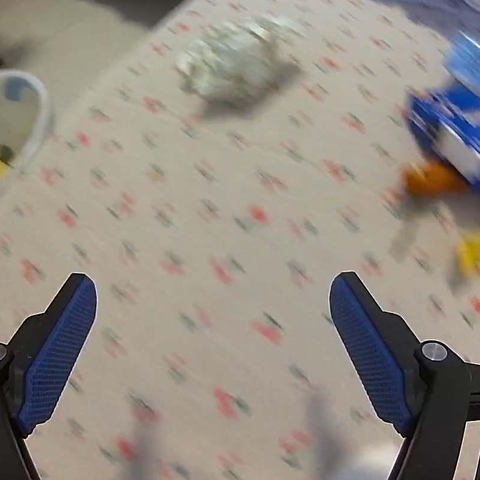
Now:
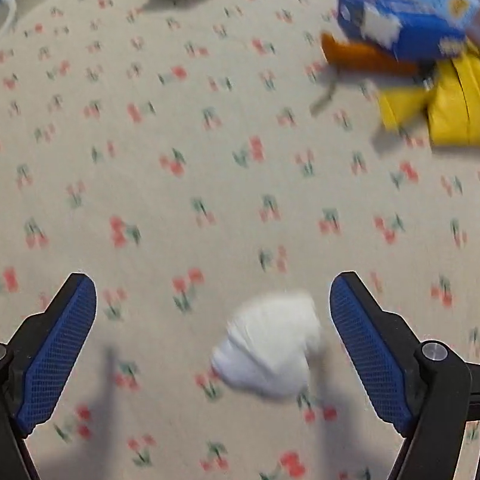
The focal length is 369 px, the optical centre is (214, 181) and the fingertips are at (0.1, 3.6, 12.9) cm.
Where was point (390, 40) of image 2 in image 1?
[472, 175]
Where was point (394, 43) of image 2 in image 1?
[476, 179]
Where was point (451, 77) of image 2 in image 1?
out of view
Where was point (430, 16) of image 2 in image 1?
out of view
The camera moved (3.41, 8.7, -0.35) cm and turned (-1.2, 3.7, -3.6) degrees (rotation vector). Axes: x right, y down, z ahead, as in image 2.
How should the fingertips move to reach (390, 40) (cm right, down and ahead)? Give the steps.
Same point in image 1: (472, 175)
Lens distortion: too large to triangulate
Estimated depth ≈ 19.5 cm
Right of the camera ≈ 10.7 cm
Down from the camera ≈ -8.6 cm
From the fingertips = (right, down, depth) − fingertips = (10.7, -8.6, 19.5) − (0.1, 3.6, 12.9) = (10.6, -12.2, 6.6) cm
If I closed now, would that point be between the fingertips? no
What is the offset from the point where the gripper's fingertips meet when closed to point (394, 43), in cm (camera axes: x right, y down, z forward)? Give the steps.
Same point in image 1: (476, 179)
Lens distortion: too large to triangulate
Estimated depth ≈ 19.2 cm
Right of the camera ≈ 10.8 cm
Down from the camera ≈ -8.3 cm
From the fingertips = (right, down, depth) − fingertips = (10.8, -8.3, 19.2) − (0.1, 3.6, 12.9) = (10.7, -11.9, 6.3) cm
If I closed now, would that point be between the fingertips? no
